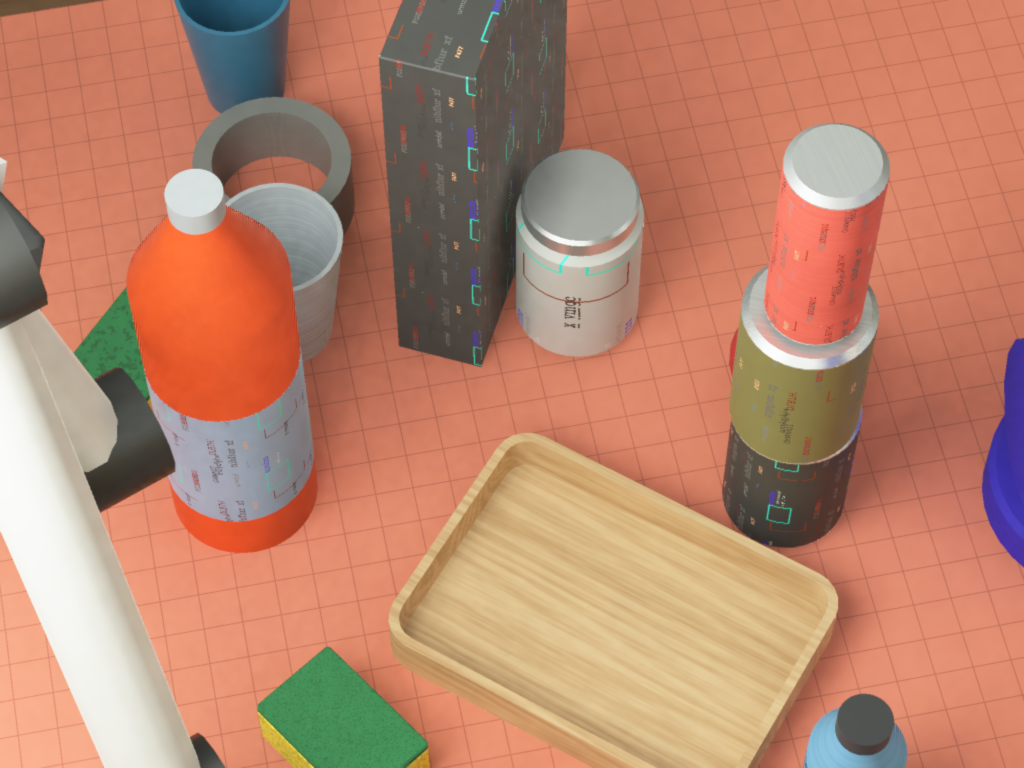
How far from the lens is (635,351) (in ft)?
5.682

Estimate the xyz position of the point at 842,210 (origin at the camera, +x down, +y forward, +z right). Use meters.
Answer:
(-0.085, 1.362, 0.163)

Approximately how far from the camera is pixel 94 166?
71.12 inches

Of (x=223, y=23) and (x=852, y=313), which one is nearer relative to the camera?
(x=852, y=313)

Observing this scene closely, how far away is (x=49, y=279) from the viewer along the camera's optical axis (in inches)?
69.32

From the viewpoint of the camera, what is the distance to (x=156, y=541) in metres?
1.663

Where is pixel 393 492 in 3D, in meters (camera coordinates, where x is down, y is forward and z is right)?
(0.066, 1.680, -0.072)

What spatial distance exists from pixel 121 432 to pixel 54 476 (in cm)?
7.9

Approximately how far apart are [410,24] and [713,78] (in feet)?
1.298

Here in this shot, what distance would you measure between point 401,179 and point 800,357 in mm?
261

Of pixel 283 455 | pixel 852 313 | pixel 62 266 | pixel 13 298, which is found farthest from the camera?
pixel 62 266

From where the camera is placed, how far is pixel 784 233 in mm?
1403

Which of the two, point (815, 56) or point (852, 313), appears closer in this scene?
point (852, 313)

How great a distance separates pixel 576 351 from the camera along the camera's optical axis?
1.718 meters

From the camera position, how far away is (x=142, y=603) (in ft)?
5.384

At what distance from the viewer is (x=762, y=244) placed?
5.818 ft

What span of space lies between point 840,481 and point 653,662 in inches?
5.97
